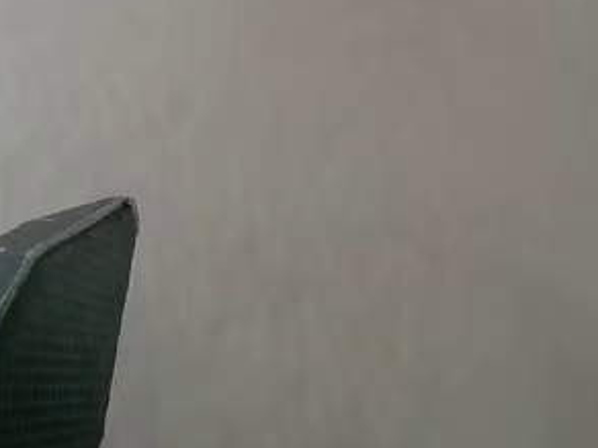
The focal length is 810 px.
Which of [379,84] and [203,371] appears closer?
[203,371]

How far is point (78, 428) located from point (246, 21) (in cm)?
13.2

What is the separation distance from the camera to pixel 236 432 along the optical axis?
0.408 ft

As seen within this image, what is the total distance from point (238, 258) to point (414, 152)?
0.044 meters

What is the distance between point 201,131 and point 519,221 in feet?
0.220

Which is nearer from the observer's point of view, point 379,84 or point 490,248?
point 490,248

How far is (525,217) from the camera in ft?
0.500

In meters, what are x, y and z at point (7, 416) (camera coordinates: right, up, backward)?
(-0.024, -0.016, -0.070)

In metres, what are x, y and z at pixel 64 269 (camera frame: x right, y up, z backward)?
(-0.023, -0.004, -0.082)

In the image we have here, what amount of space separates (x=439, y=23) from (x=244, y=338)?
100 millimetres

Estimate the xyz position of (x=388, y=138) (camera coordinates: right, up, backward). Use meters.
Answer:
(0.019, 0.018, -0.169)

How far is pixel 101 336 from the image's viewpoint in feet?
0.308

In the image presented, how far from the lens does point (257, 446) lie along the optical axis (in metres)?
0.122

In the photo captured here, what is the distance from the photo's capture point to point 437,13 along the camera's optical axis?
199 mm

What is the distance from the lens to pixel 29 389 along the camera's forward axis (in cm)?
7.4

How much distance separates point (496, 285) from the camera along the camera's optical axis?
0.142 metres

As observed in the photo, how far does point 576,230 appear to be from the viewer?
0.490 ft

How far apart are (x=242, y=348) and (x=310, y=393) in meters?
0.014

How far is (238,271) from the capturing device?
146mm

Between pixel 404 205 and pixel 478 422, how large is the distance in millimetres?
47
